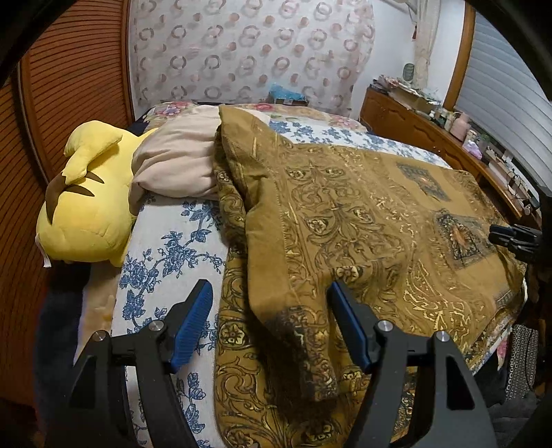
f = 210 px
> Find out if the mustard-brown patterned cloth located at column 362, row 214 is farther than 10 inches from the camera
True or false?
False.
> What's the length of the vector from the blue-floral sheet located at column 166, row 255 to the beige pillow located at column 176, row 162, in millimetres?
103
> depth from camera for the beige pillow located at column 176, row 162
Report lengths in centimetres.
20.2
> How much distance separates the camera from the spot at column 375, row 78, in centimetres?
161.9
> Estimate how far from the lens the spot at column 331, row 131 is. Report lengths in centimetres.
36.8
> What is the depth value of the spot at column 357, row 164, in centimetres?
27.7
